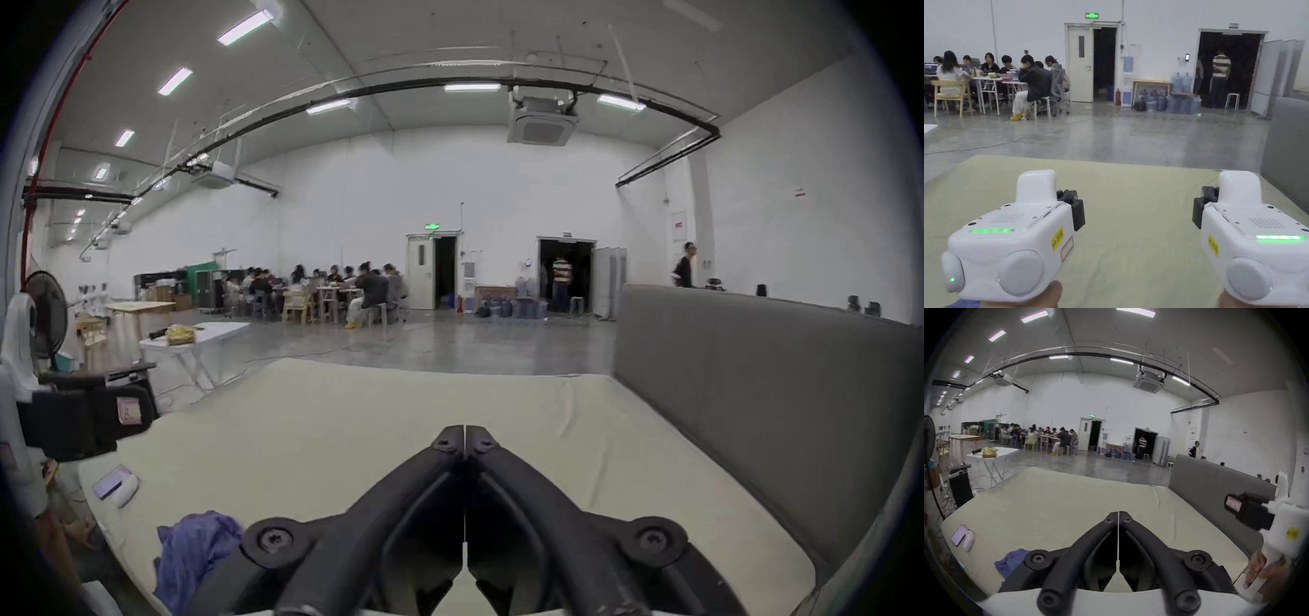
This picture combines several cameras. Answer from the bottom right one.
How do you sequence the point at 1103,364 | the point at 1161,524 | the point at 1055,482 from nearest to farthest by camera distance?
1. the point at 1161,524
2. the point at 1055,482
3. the point at 1103,364

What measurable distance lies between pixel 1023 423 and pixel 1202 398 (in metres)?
12.68

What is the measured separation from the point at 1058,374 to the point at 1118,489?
8.72 m

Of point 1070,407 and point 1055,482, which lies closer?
point 1055,482

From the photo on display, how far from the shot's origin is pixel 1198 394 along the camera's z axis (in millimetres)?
5374

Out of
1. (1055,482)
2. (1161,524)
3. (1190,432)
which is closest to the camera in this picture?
(1161,524)

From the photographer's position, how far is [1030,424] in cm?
617.8

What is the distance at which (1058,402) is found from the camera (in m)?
6.14

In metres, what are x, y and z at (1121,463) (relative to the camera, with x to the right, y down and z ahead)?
(0.253, 0.073, 5.407)

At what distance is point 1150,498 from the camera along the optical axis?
1117 millimetres

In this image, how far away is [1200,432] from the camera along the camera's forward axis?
6079 millimetres

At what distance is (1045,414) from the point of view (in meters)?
6.19

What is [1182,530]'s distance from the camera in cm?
63.8

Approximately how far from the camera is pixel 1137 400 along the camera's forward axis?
662.7cm

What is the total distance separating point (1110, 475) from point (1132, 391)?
235.25 inches

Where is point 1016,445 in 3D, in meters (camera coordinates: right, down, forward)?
(-5.085, -0.843, 4.334)

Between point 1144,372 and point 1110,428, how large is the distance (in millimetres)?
4162

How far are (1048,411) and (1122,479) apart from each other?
21.983ft

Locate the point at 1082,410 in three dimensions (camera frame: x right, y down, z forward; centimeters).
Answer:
(-215.4, -320.8, 646.3)

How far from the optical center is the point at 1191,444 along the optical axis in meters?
6.91

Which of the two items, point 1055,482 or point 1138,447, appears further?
point 1138,447

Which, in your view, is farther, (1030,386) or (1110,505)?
(1030,386)

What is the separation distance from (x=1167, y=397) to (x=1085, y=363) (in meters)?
5.80
